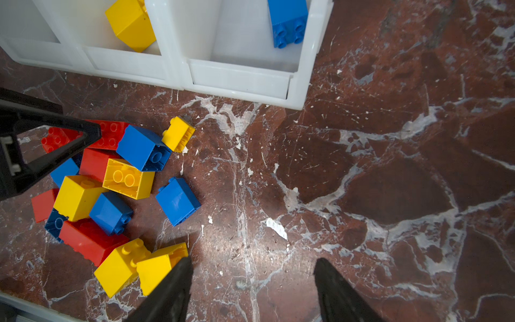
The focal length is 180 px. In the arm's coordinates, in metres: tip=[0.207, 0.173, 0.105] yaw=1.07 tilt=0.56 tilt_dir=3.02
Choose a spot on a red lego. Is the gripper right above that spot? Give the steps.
Red lego: at (83, 235)
Going straight down, the gripper lands at: (271, 217)
Offset right in the picture ≈ -0.207 m
Offset up in the picture ≈ -0.020 m
Picture right, in the arm's axes = (cos(yaw), sin(yaw)) = (cos(1.07), sin(1.07)) = (0.480, 0.877)
Picture up, in the arm's axes = (-sin(yaw), cos(yaw)) = (-0.877, 0.480)
Move = offset right * picture right + offset up * picture up = -0.207 * (0.480, 0.877) + (-0.020) * (-0.877, 0.480) = (-0.082, -0.191) m
Goal = tip + move = (0.207, 0.173) + (-0.082, -0.191) = (0.125, -0.018) m
Distance to move = sqrt((-0.082)^2 + (-0.191)^2) = 0.208 m
Lined up (within 0.02 m)? 0.208 >= 0.02, so no
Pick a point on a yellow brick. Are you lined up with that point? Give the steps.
Yellow brick: at (81, 190)
Going straight down, the gripper lands at: (271, 217)
Offset right in the picture ≈ -0.210 m
Offset up in the picture ≈ 0.027 m
Picture right, in the arm's axes = (cos(yaw), sin(yaw)) = (cos(1.07), sin(1.07)) = (0.480, 0.877)
Picture up, in the arm's axes = (-sin(yaw), cos(yaw)) = (-0.877, 0.480)
Move = offset right * picture right + offset up * picture up = -0.210 * (0.480, 0.877) + 0.027 * (-0.877, 0.480) = (-0.124, -0.171) m
Goal = tip + move = (0.207, 0.173) + (-0.124, -0.171) = (0.083, 0.002) m
Distance to move = sqrt((-0.124)^2 + (-0.171)^2) = 0.211 m
Lined up (within 0.02 m)? 0.211 >= 0.02, so no
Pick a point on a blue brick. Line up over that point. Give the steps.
Blue brick: at (111, 213)
Going straight down, the gripper lands at: (271, 217)
Offset right in the picture ≈ -0.186 m
Offset up in the picture ≈ 0.000 m
Picture right, in the arm's axes = (cos(yaw), sin(yaw)) = (cos(1.07), sin(1.07)) = (0.480, 0.877)
Picture up, in the arm's axes = (-sin(yaw), cos(yaw)) = (-0.877, 0.480)
Move = offset right * picture right + offset up * picture up = -0.186 * (0.480, 0.877) + 0.000 * (-0.877, 0.480) = (-0.089, -0.163) m
Goal = tip + move = (0.207, 0.173) + (-0.089, -0.163) = (0.118, 0.010) m
Distance to move = sqrt((-0.089)^2 + (-0.163)^2) = 0.186 m
Lined up before moving (within 0.02 m)? 0.186 >= 0.02, so no
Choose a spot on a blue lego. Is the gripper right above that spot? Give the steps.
Blue lego: at (142, 148)
Going straight down, the gripper lands at: (271, 217)
Offset right in the picture ≈ -0.130 m
Offset up in the picture ≈ 0.069 m
Picture right, in the arm's axes = (cos(yaw), sin(yaw)) = (cos(1.07), sin(1.07)) = (0.480, 0.877)
Picture up, in the arm's axes = (-sin(yaw), cos(yaw)) = (-0.877, 0.480)
Move = offset right * picture right + offset up * picture up = -0.130 * (0.480, 0.877) + 0.069 * (-0.877, 0.480) = (-0.123, -0.081) m
Goal = tip + move = (0.207, 0.173) + (-0.123, -0.081) = (0.084, 0.092) m
Distance to move = sqrt((-0.123)^2 + (-0.081)^2) = 0.147 m
Lined up (within 0.02 m)? 0.147 >= 0.02, so no
